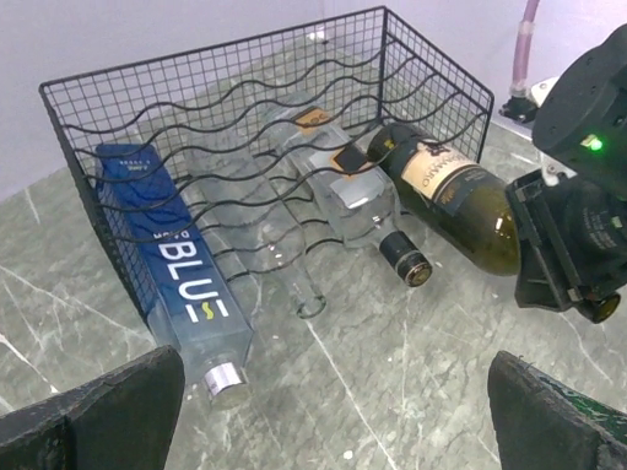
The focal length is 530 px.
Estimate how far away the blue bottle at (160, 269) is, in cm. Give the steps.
Physical size ≈ 7.1 cm
Edge pixels: (131, 285), (206, 245)
Size in pixels = √((206 - 131)² + (285 - 245)²) = 85 px
Distance = focal length · physical size / size in pixels = 530 · 7.1 / 85 = 44.3 cm
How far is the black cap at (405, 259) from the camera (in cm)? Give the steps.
Physical size ≈ 5.6 cm
Edge pixels: (386, 236), (424, 281)
Size in pixels = √((424 - 386)² + (281 - 236)²) = 59 px
Distance = focal length · physical size / size in pixels = 530 · 5.6 / 59 = 50.3 cm
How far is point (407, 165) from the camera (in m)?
0.503
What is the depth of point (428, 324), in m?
0.513
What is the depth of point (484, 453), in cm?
43.7
